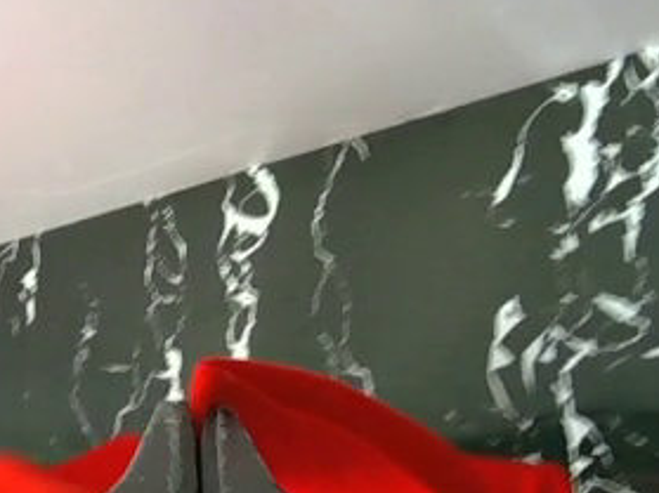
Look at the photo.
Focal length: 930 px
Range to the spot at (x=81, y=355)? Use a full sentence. Along the camera's viewing axis, the spot at (x=81, y=355) is 39.6 cm out.
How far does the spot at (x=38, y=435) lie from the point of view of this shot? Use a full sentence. The distance between the camera and the spot at (x=38, y=435) comes out to 39.8 cm.
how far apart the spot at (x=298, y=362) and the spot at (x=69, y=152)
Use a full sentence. distance from the spot at (x=298, y=362) to the spot at (x=69, y=152) is roughly 11.8 cm
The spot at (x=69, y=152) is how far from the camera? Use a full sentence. The spot at (x=69, y=152) appears at a camera distance of 34.6 cm.
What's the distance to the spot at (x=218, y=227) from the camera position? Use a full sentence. The distance from the camera to the spot at (x=218, y=227) is 36.8 cm.
